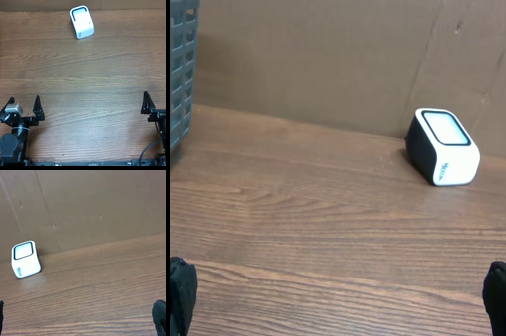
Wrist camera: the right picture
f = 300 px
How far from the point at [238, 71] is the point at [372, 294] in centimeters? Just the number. 47.5
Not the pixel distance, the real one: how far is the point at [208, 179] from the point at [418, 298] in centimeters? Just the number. 29.1
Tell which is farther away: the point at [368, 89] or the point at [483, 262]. point at [368, 89]
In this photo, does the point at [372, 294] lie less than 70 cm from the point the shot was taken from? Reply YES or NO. YES
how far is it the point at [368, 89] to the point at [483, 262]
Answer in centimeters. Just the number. 37.1
